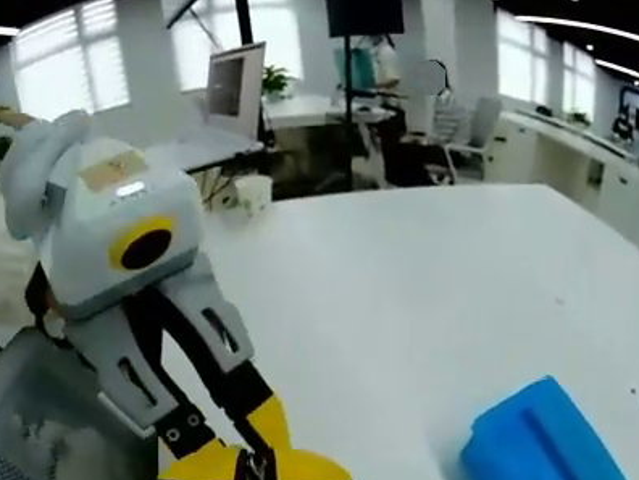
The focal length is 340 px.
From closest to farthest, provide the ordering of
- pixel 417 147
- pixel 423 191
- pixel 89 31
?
1. pixel 423 191
2. pixel 417 147
3. pixel 89 31

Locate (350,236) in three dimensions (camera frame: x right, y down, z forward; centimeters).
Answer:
(5.7, -0.6, 61.3)

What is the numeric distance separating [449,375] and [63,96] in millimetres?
4566

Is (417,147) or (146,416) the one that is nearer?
(146,416)

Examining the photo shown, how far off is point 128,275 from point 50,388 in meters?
0.190

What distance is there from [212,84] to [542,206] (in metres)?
0.978

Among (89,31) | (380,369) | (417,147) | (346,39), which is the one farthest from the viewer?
(89,31)

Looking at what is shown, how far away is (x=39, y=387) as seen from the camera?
7.31 inches

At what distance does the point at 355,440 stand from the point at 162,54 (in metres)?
4.265

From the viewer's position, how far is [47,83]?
112.02 inches

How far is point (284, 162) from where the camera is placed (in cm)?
255.4

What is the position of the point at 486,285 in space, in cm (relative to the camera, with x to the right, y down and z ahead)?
(26.6, 6.2, 49.0)

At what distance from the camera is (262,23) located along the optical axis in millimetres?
3501

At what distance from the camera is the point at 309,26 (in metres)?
3.659

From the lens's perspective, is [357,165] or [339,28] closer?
[339,28]

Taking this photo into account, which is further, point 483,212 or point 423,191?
point 423,191

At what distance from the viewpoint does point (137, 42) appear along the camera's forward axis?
3119 mm

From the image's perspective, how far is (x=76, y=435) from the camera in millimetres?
199

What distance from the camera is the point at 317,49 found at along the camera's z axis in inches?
149.94

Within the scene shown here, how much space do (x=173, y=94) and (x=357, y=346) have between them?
407.0 cm

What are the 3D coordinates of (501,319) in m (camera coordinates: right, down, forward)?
(0.259, 0.100, 0.423)

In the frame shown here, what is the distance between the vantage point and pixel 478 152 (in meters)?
2.087

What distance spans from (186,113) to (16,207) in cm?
415.3
